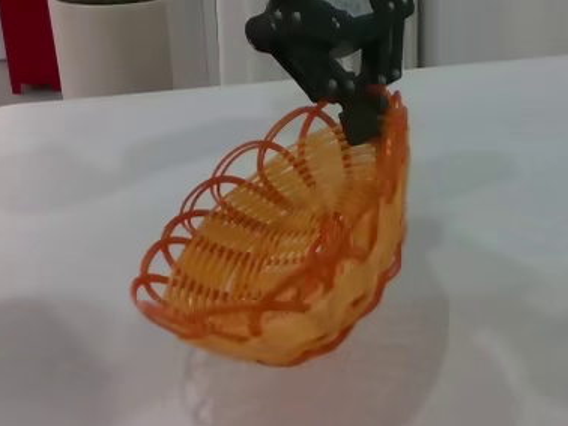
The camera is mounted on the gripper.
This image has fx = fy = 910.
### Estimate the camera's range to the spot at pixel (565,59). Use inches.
34 inches

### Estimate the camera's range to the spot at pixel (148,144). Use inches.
28 inches

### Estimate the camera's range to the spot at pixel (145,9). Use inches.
88 inches

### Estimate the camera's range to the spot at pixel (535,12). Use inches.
44 inches

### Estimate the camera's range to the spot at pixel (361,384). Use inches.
16 inches

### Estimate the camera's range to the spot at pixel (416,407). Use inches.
15 inches

